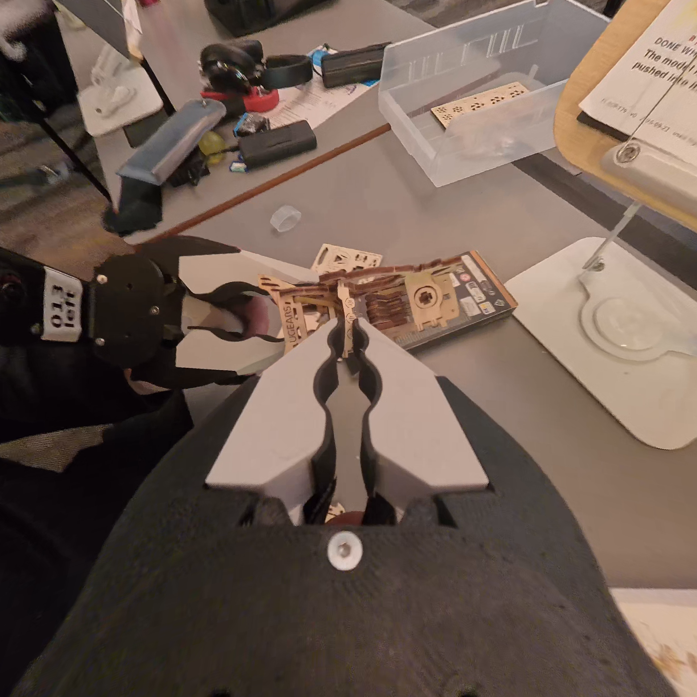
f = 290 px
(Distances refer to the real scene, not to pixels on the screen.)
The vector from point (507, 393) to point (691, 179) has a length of 206 mm.
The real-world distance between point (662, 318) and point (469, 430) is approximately 395 mm.
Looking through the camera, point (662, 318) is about 317 mm away.
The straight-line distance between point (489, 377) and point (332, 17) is 950 mm.
